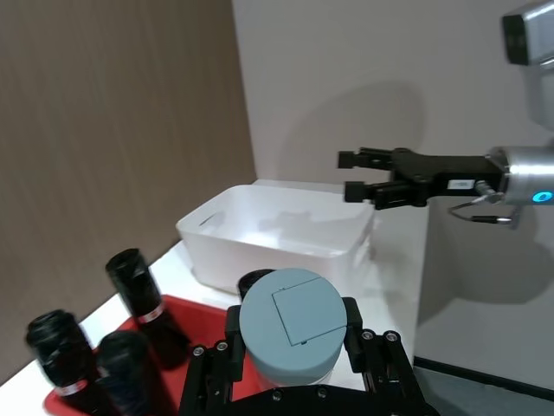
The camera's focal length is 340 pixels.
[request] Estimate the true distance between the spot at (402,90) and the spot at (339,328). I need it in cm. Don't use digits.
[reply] Seventy-six centimetres.
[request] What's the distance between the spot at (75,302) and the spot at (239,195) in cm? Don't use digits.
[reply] Thirty-four centimetres.
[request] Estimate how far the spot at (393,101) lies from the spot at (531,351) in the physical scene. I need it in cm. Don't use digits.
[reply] Eighty-three centimetres.
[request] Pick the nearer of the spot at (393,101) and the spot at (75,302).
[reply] The spot at (75,302).
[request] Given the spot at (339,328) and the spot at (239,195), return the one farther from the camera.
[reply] The spot at (239,195).
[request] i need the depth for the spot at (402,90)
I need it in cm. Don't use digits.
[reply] Seventy-nine centimetres.
